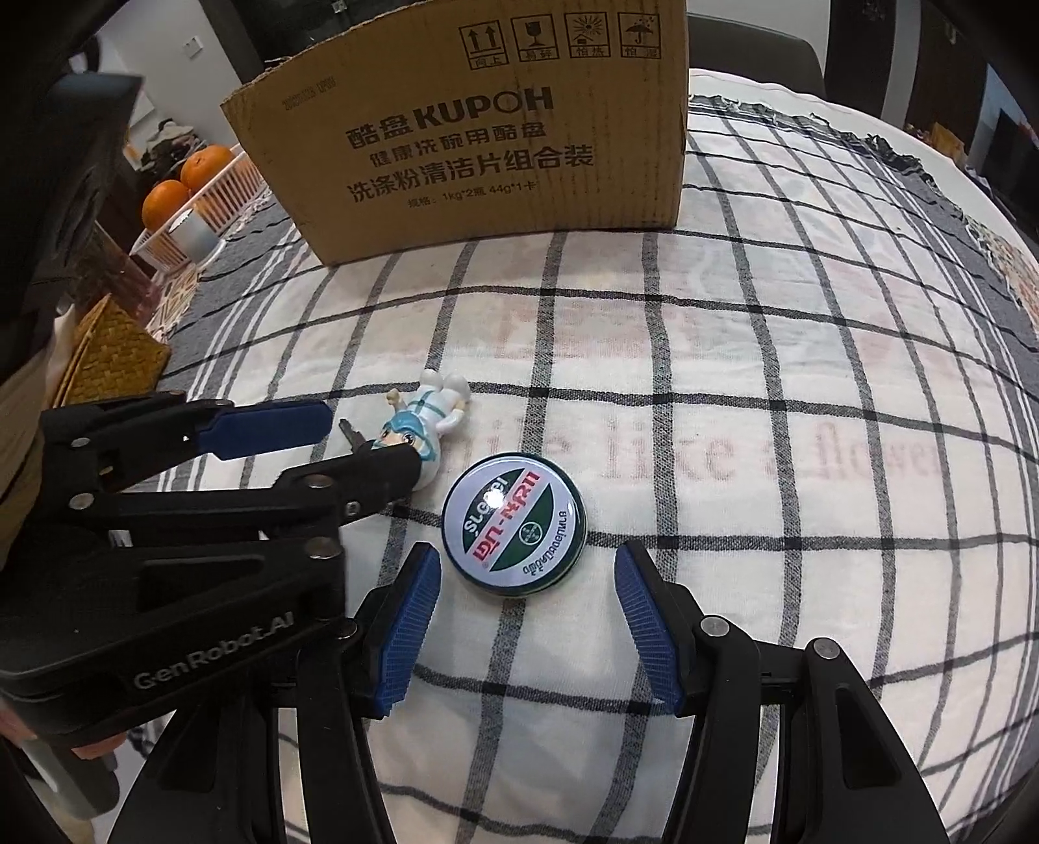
**Question:** How far is the round green-and-white tin at (x=515, y=524) to the figurine at (x=432, y=422)?
Options: 111 millimetres | 52 millimetres
**Answer:** 52 millimetres

**Question:** What does the round green-and-white tin at (x=515, y=524) measure across?
Options: 48 millimetres | 77 millimetres
**Answer:** 48 millimetres

**Question:** Estimate the distance between the camera and the figurine at (x=432, y=422).
Options: 150 millimetres | 104 millimetres
**Answer:** 150 millimetres

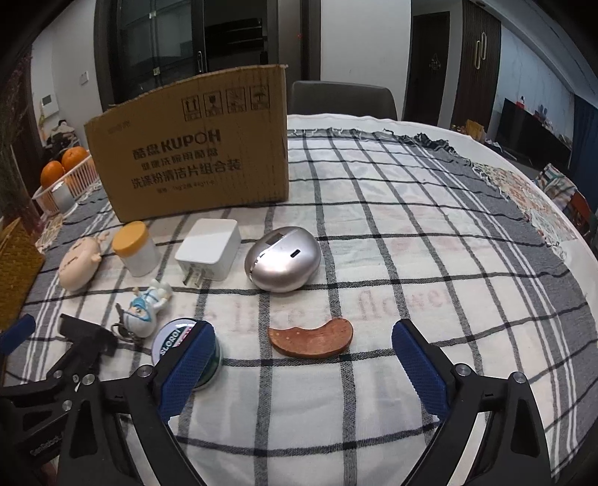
**Question:** How far is the chair at (x=342, y=101) to the silver egg-shaped case at (x=284, y=258)?
Options: 697 millimetres | 370 millimetres
**Answer:** 697 millimetres

**Question:** What does the silver egg-shaped case at (x=284, y=258) measure across?
Options: 58 millimetres | 141 millimetres | 91 millimetres
**Answer:** 58 millimetres

**Question:** Estimate the distance between the camera and the chair at (x=342, y=101).
Options: 2616 millimetres | 1270 millimetres | 616 millimetres | 299 millimetres
**Answer:** 616 millimetres

